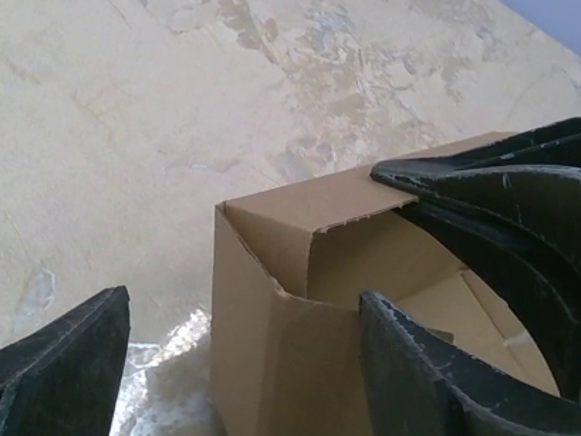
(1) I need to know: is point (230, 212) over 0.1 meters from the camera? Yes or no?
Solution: yes
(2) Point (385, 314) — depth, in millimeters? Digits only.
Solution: 123
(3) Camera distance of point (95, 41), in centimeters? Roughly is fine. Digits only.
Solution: 35
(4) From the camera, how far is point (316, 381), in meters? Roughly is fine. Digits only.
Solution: 0.17
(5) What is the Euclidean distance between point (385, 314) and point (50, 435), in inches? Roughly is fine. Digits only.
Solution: 3
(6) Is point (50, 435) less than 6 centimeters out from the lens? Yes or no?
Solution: no
